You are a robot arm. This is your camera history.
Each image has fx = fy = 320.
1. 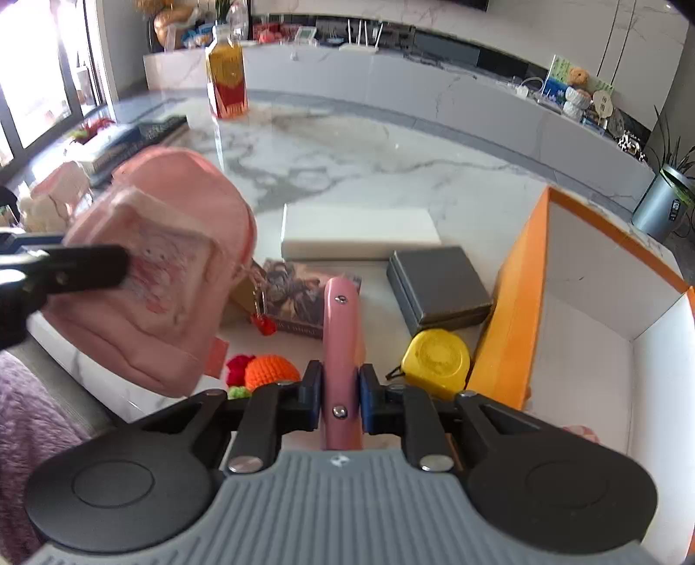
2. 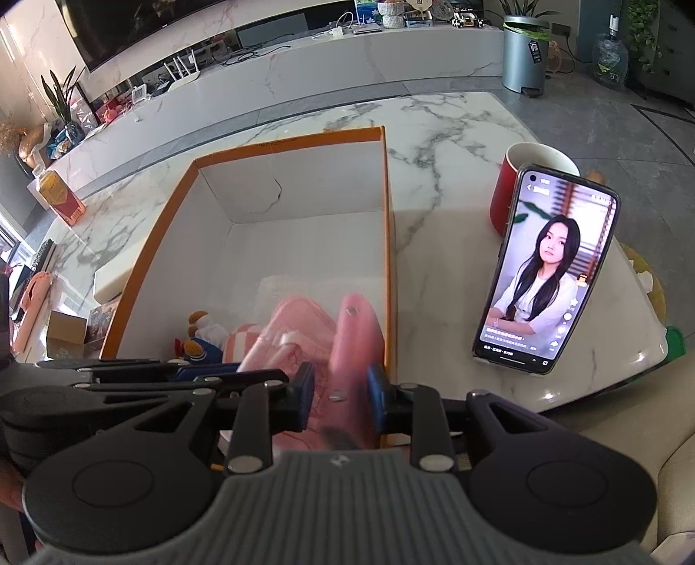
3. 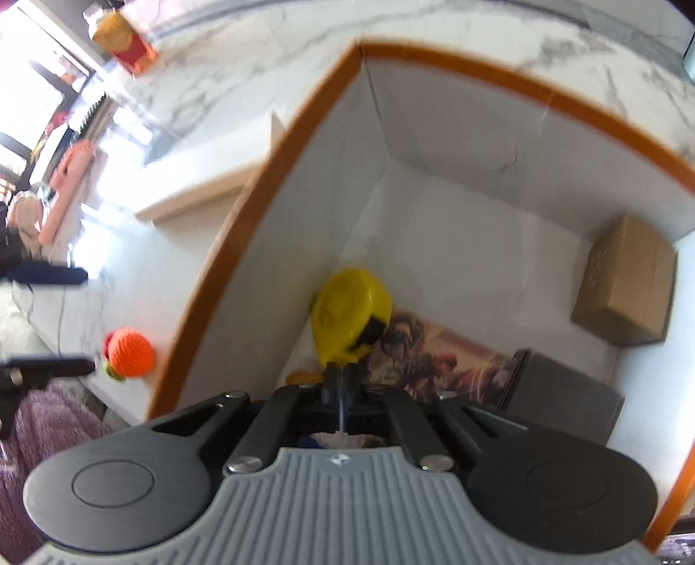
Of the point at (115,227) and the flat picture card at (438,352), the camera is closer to the flat picture card at (438,352).
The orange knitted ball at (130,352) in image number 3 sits twenty-two centimetres from the camera.
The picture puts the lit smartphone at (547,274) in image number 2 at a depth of nineteen centimetres.
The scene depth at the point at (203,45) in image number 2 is one hundred thirty-eight centimetres.
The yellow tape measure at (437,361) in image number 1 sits twenty-four centimetres from the camera.
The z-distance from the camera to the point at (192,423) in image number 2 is seven centimetres.
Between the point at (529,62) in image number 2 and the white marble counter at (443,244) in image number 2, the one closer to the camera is the white marble counter at (443,244) in image number 2.
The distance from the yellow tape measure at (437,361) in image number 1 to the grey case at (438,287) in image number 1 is six centimetres.
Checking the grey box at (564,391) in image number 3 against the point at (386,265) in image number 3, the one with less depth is the grey box at (564,391) in image number 3.
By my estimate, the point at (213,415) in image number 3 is seven centimetres from the camera.
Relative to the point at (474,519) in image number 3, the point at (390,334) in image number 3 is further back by fourteen centimetres.
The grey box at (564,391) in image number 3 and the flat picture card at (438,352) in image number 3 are eight centimetres apart.
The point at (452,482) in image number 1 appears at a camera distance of five centimetres.
